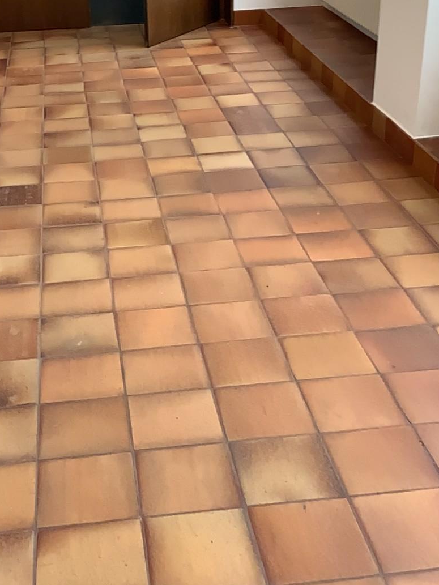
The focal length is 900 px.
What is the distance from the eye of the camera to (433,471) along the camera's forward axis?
2285 mm

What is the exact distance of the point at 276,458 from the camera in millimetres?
2339

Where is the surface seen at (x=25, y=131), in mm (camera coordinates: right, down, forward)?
(-1014, -845, 4676)

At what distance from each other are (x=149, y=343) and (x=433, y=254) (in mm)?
1193

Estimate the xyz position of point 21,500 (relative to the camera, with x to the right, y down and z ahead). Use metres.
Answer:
(-0.48, 0.51, 2.19)

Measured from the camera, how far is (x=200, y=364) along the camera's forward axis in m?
2.73

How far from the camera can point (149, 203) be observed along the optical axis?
3.83 metres

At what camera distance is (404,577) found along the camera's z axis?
1.98 meters

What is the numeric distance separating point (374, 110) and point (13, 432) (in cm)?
294

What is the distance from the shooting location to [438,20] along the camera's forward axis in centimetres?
395

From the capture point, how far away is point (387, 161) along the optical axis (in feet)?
13.9

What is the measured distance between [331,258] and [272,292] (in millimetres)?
350

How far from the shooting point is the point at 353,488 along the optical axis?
2.23m

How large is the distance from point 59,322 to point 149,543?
106 cm

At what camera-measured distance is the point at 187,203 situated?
383 centimetres

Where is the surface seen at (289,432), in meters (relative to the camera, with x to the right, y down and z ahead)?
(0.19, 0.37, 2.44)
